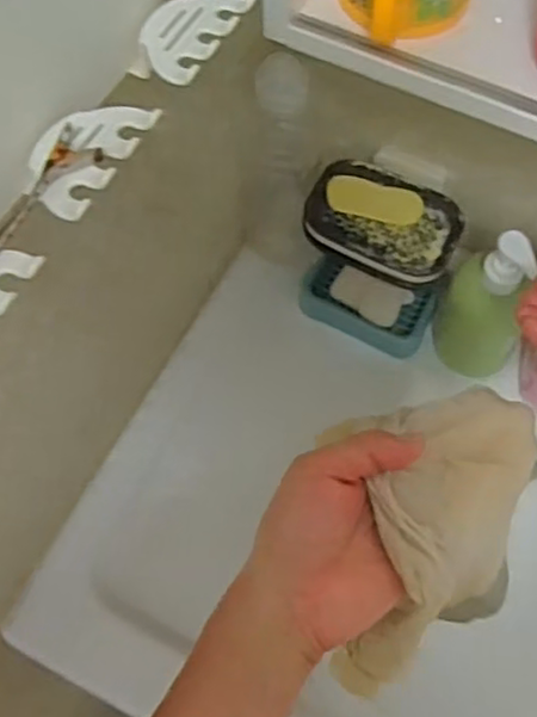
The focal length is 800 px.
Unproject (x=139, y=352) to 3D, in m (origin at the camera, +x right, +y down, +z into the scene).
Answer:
(-0.107, -0.006, 0.680)

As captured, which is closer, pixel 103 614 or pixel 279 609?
pixel 279 609

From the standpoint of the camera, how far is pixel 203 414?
0.741 m

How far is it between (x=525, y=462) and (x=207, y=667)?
20.1 centimetres

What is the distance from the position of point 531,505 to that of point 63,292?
0.509m

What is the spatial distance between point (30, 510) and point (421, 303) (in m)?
0.377

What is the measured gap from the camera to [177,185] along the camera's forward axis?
2.019 ft

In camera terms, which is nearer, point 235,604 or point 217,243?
point 235,604

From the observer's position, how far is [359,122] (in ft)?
2.185

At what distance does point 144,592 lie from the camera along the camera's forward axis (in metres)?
0.683

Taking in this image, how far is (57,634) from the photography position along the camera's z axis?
63.9 cm

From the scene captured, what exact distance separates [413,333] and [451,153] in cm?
16.8

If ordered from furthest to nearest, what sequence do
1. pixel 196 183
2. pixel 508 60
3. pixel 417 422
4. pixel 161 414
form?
pixel 161 414
pixel 196 183
pixel 508 60
pixel 417 422

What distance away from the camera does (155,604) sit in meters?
0.685

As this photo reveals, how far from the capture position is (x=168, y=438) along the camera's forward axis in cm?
72.0

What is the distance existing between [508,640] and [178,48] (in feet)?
2.129

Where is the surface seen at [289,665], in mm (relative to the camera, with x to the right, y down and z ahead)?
(11, 146, 398)

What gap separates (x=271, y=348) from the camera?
0.777 m

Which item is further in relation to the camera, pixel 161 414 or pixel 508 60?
pixel 161 414

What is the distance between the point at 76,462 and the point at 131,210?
21.1 centimetres

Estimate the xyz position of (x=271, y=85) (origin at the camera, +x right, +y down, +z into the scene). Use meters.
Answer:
(0.002, -0.197, 0.566)

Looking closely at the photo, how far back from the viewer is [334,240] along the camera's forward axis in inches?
26.28

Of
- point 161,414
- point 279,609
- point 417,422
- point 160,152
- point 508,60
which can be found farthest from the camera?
point 161,414
